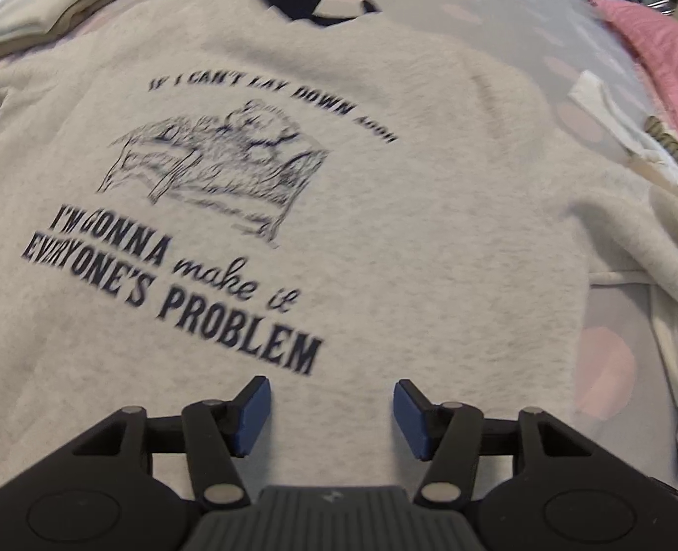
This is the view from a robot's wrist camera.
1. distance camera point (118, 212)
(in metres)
Roughly 0.198 metres.
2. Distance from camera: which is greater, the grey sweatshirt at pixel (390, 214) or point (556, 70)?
Point (556, 70).
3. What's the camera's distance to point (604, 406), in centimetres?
Roughly 18.3 centimetres.
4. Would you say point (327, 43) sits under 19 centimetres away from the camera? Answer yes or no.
No.
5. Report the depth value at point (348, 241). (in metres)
Roughly 0.210 metres.
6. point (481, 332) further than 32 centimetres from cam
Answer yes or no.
No.
